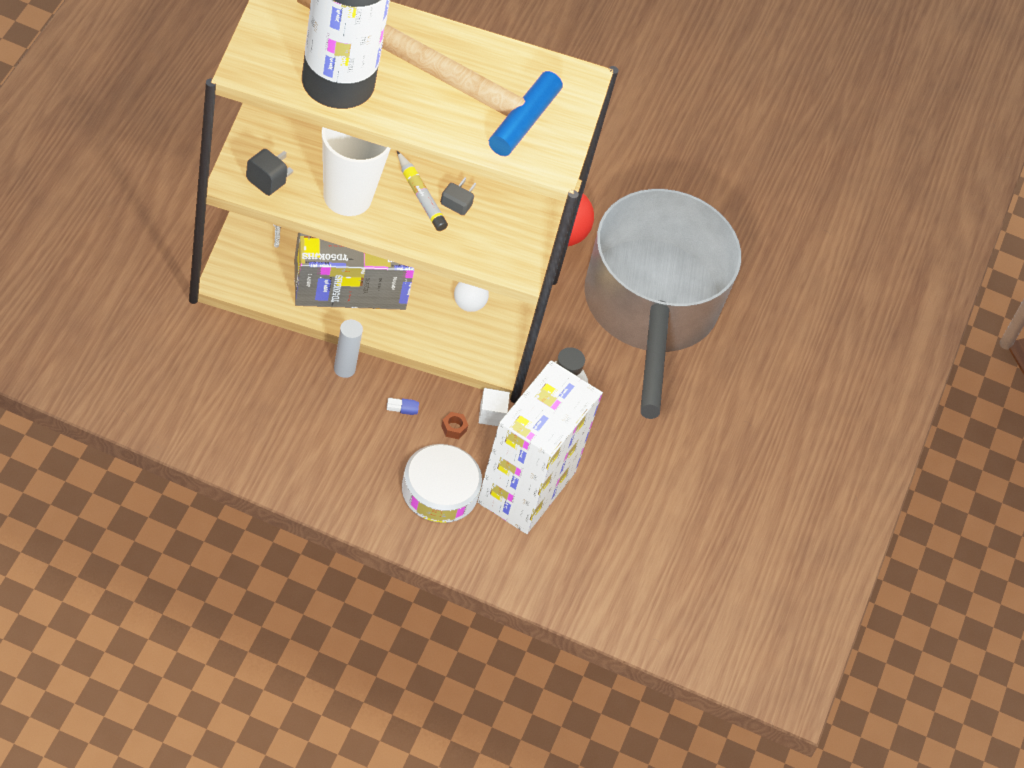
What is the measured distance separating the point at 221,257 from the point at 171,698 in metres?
0.81

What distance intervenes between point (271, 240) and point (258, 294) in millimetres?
80

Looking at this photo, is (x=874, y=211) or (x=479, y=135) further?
(x=874, y=211)

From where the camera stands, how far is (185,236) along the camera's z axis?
9.059ft

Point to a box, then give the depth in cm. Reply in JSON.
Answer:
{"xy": [538, 446], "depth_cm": 247.8}

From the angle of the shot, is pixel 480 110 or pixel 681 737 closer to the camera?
pixel 480 110

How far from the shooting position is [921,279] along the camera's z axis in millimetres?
2901

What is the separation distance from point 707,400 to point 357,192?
0.50 metres

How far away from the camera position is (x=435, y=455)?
2.60m

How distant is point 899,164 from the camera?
3003 millimetres

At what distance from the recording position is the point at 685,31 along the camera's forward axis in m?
3.08

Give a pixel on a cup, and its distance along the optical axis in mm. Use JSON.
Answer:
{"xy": [350, 171], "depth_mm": 2492}

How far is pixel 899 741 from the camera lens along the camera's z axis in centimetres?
342.7

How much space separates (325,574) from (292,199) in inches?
38.87

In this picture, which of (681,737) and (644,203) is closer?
(644,203)

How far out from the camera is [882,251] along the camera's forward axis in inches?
114.82

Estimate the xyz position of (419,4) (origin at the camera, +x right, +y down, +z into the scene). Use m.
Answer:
(-0.118, -0.484, 3.028)

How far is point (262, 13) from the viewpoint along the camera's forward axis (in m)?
2.47

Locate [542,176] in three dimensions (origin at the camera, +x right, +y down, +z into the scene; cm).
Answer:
(3.1, -21.0, 240.7)
